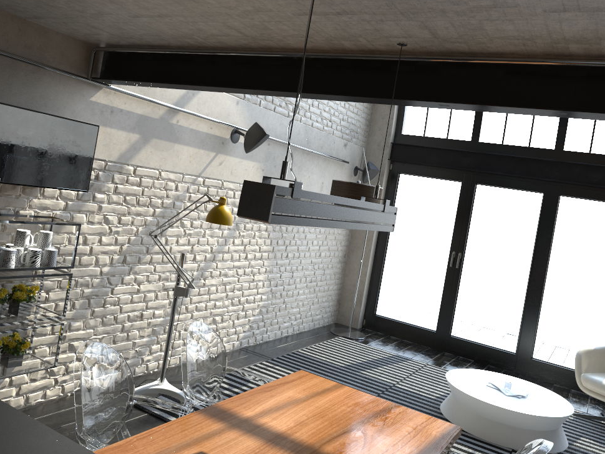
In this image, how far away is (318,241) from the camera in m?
7.03

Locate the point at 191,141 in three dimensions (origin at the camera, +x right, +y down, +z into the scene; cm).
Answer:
(-95, -73, 467)

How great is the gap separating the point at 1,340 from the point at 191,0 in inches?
91.7

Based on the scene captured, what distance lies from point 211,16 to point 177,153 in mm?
2145

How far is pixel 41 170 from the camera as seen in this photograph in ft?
10.2

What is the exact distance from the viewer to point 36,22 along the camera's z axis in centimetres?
327

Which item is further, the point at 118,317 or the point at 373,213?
the point at 118,317

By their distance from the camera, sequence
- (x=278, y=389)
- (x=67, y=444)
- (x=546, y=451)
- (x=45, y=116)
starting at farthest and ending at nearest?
(x=45, y=116), (x=278, y=389), (x=546, y=451), (x=67, y=444)

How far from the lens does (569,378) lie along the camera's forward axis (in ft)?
21.5

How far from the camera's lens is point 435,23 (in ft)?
6.93

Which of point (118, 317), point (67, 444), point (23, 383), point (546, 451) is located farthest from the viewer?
point (118, 317)

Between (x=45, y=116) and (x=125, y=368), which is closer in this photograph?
(x=125, y=368)

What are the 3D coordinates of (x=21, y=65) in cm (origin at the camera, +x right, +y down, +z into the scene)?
(-169, -97, 328)

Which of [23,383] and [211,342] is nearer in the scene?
[211,342]

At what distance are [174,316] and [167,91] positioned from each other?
175 centimetres

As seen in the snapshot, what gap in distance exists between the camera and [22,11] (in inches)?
121

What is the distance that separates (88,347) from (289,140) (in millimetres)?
1324

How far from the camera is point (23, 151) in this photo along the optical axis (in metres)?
3.00

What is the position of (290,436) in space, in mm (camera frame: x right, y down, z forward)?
(-50, 863, 2329)

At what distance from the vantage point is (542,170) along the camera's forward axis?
6715mm

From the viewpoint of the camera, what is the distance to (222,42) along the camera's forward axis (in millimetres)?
2995

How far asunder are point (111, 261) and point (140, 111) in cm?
115

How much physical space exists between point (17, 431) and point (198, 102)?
345 cm
